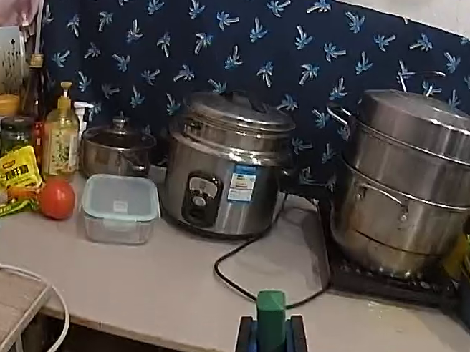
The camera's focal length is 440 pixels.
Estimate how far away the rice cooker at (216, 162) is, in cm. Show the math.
Physical size ≈ 23.2 cm
Edge pixels: (169, 156), (285, 172)
Size in pixels = √((285 - 169)² + (172 - 156)²) = 117 px
Distance from the camera = focal length × physical size / size in pixels = 440 × 23.2 / 117 = 87.2 cm
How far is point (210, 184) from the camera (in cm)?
81.6
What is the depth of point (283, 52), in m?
0.995
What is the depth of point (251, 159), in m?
0.818
